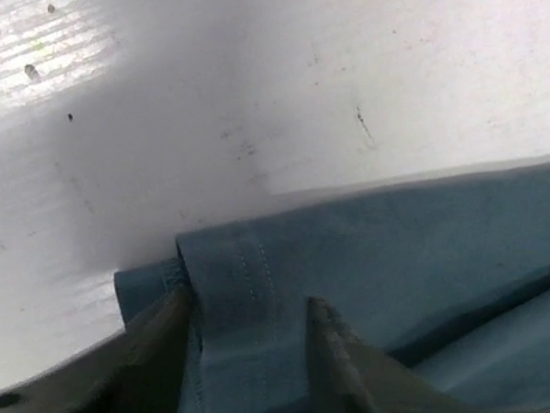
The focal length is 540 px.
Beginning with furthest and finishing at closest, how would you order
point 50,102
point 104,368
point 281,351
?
point 281,351, point 50,102, point 104,368

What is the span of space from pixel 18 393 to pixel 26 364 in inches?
4.16

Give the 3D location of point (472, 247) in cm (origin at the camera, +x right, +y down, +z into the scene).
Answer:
(6.6, 1.4, 18.0)

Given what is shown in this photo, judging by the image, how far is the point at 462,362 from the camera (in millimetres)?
181

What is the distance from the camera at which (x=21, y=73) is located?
144mm

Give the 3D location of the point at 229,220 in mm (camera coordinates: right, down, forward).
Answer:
(-14, 4, 170)

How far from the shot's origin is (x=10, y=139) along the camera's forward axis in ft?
0.486

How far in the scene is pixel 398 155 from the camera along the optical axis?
17.6cm

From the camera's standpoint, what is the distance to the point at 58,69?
146 millimetres

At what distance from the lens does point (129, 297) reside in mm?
159

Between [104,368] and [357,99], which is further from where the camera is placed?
[357,99]

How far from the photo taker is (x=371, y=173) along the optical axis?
17.6 cm

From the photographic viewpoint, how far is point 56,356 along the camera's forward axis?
17.2cm

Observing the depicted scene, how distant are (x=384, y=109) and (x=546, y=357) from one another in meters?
0.113

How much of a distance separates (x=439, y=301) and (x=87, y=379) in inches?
5.26

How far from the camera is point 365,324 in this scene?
17.9 cm

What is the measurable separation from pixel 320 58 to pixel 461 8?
0.151ft

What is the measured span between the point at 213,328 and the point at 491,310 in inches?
4.00

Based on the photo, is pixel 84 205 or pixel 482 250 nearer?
pixel 84 205

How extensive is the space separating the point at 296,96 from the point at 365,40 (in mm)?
26

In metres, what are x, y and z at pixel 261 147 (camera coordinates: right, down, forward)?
(-0.004, -0.018, 0.165)

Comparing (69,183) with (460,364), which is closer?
(69,183)

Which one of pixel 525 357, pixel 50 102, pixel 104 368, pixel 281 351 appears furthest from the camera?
pixel 525 357
